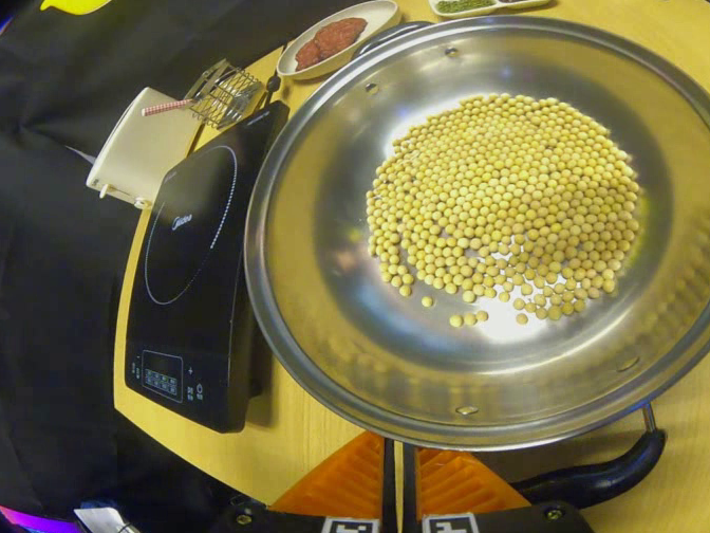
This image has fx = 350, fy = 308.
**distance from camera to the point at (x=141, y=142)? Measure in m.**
0.451

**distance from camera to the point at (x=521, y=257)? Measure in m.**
0.159

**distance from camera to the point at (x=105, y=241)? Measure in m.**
0.850

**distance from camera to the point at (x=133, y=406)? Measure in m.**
0.422

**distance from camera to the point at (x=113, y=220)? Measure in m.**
0.808

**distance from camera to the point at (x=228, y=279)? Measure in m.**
0.250

